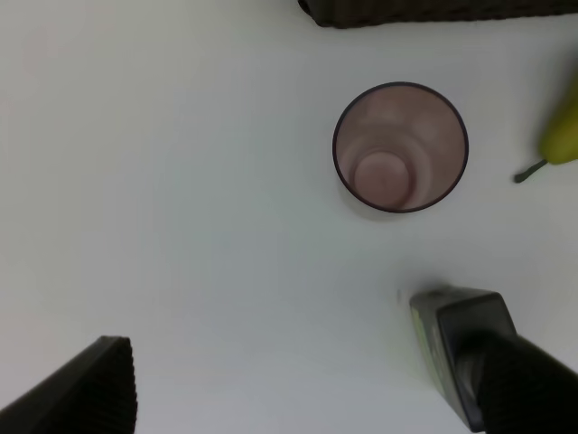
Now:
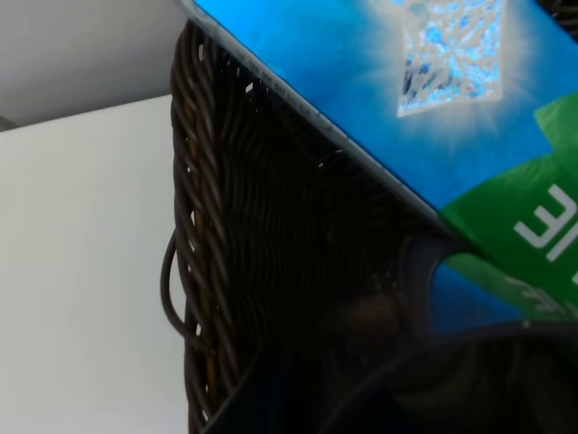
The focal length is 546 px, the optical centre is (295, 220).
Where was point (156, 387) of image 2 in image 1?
out of view
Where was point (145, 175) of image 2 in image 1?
out of view
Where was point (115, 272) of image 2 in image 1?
out of view
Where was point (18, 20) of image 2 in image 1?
out of view
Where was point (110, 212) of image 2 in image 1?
out of view
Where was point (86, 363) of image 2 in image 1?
out of view
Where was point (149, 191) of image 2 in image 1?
out of view
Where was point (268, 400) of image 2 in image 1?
on the gripper
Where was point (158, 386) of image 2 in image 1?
out of view
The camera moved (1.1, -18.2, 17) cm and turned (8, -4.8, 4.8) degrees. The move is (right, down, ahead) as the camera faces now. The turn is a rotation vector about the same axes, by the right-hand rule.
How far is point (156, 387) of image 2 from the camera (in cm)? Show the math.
In image 1: out of view, so can't triangulate
Estimated depth ≈ 24.6 cm
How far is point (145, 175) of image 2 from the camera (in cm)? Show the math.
In image 1: out of view, so can't triangulate
Estimated depth ≈ 27.0 cm
